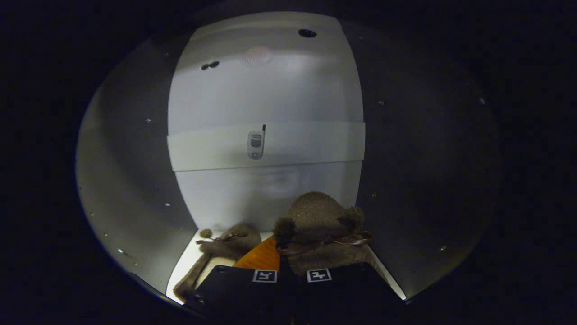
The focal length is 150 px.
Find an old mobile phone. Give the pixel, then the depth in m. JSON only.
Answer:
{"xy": [255, 143], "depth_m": 0.220}

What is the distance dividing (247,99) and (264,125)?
0.056m

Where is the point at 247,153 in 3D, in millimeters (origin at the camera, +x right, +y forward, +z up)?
(-68, 222, 27)

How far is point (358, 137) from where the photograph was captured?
234 millimetres

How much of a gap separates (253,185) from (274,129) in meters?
0.109

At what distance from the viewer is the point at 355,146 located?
0.782ft

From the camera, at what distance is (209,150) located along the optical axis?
0.694 feet

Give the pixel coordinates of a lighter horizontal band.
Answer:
(311, 144)

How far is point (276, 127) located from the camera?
0.711ft

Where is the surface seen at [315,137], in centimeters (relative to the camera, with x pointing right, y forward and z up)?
(3.9, 22.8, 5.6)

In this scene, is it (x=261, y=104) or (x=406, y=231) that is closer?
(x=406, y=231)

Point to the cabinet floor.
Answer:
[191, 264]

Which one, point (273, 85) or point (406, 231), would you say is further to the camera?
point (273, 85)

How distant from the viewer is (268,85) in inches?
7.67

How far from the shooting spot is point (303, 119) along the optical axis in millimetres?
218

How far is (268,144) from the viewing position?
0.731 ft

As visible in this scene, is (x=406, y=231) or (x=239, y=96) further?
(x=239, y=96)

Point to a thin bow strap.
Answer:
(353, 240)

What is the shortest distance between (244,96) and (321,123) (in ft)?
0.433

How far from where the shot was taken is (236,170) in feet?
0.751
